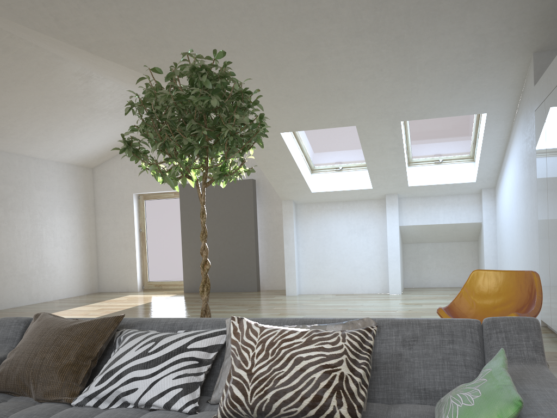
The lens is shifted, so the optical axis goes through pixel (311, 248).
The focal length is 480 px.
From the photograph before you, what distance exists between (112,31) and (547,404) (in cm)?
531

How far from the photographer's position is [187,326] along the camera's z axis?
2140 millimetres

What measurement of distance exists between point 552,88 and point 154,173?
11.8ft

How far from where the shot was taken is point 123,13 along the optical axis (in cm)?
478

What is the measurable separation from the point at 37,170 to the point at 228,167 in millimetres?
8357

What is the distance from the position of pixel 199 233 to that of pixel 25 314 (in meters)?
3.43

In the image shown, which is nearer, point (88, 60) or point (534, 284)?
point (534, 284)

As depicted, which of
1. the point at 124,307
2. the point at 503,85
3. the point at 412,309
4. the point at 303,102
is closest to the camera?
the point at 503,85

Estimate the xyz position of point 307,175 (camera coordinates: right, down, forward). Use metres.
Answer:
(-0.07, -1.23, 8.06)

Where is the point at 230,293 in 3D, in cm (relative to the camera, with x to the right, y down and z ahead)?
(-160, 87, 947)

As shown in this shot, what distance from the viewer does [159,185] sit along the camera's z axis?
34.1ft

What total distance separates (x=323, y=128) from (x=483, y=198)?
3.10 meters

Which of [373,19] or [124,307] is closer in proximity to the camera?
[373,19]

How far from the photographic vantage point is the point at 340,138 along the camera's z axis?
24.3 feet

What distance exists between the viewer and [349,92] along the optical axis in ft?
18.9

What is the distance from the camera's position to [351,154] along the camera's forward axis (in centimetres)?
783

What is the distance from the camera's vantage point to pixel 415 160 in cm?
786

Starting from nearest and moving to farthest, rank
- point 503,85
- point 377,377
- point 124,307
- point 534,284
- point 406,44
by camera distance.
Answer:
point 377,377, point 534,284, point 406,44, point 503,85, point 124,307

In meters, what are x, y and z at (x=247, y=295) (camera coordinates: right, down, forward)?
(-1.20, 0.87, 8.98)

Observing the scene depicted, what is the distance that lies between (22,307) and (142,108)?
776 centimetres

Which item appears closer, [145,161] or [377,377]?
[377,377]

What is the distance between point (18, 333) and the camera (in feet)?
7.66

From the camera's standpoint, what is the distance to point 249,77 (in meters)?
5.57
